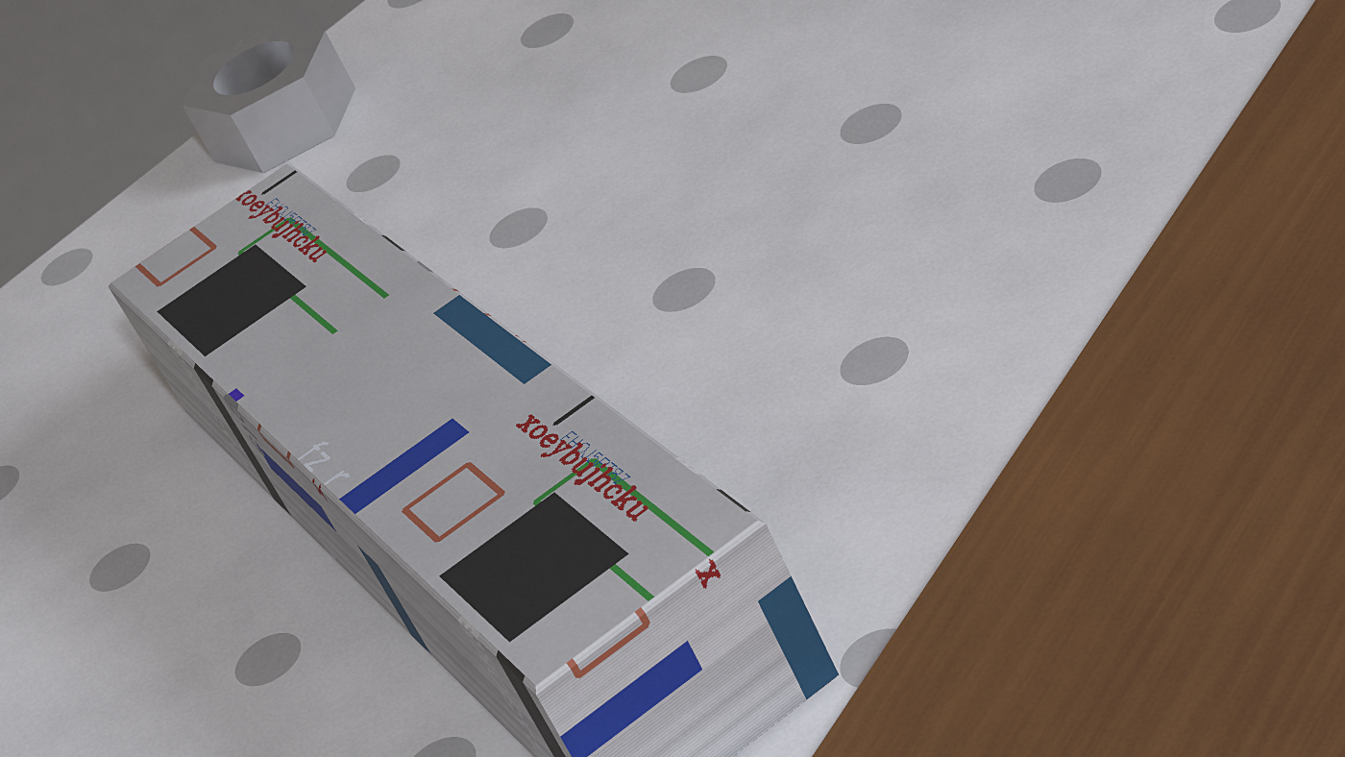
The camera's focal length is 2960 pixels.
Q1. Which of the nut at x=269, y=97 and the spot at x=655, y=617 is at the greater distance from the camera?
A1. the nut at x=269, y=97

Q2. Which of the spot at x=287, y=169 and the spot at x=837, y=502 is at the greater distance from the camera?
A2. the spot at x=287, y=169

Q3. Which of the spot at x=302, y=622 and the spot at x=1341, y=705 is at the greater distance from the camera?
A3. the spot at x=302, y=622

